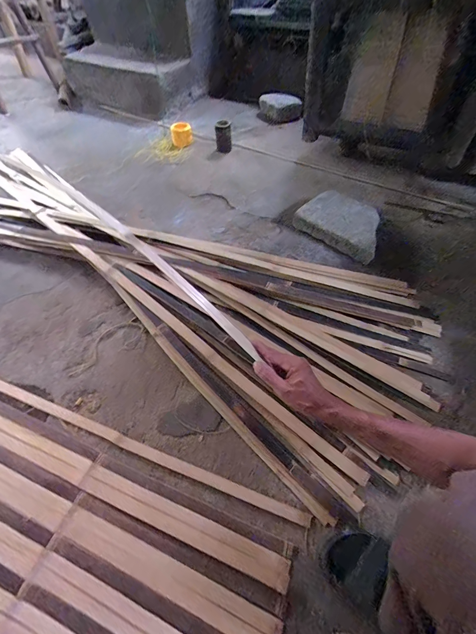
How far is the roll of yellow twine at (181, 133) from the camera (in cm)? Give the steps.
Edges: (181, 121), (181, 149)
Physical size ≈ 13.2 cm
Size in the image = 149 - 121 = 28 px
Focal length ≈ 310 px
Depth = focal length × physical size / size in the image = 310 × 13.2 / 28 = 146.1 cm
